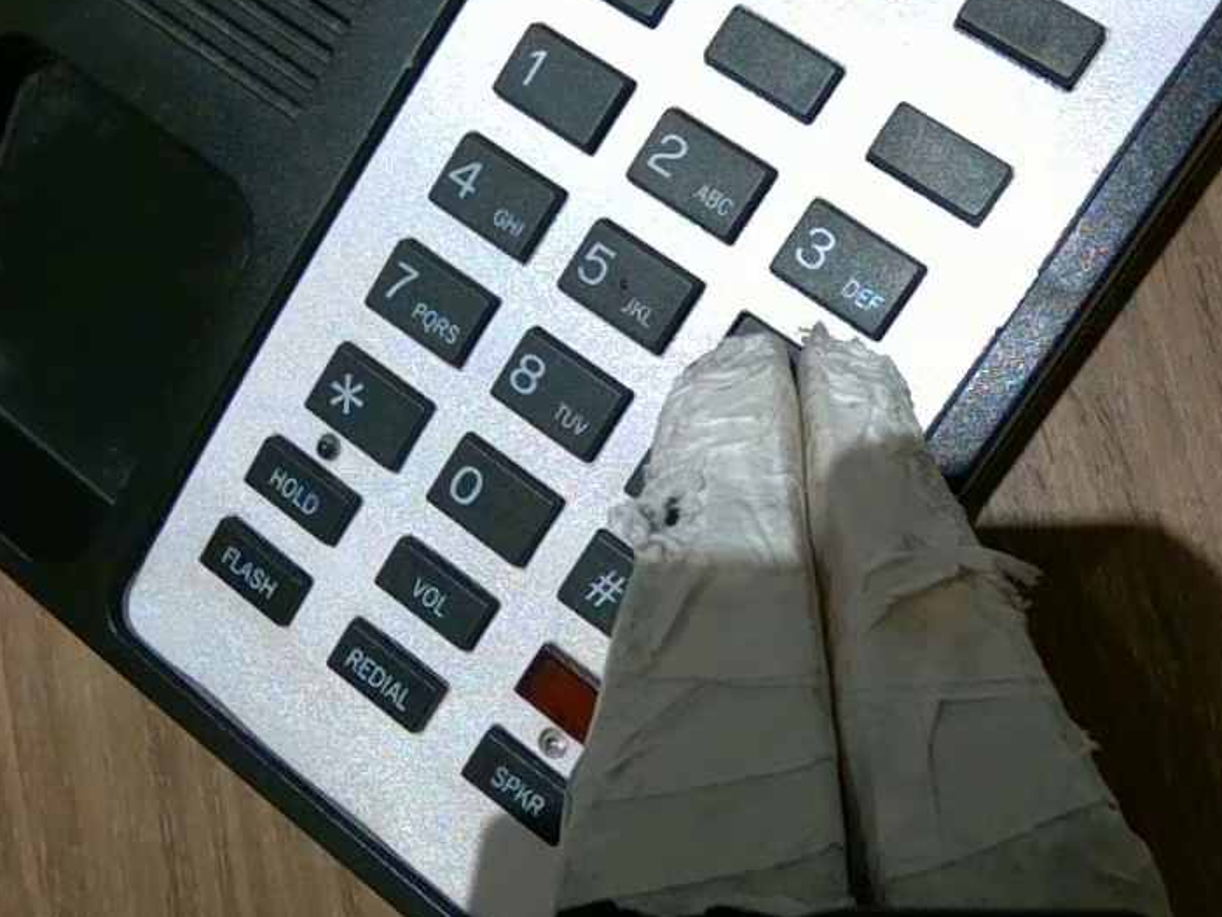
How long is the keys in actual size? In real life, the keys is about 1.4 cm long.
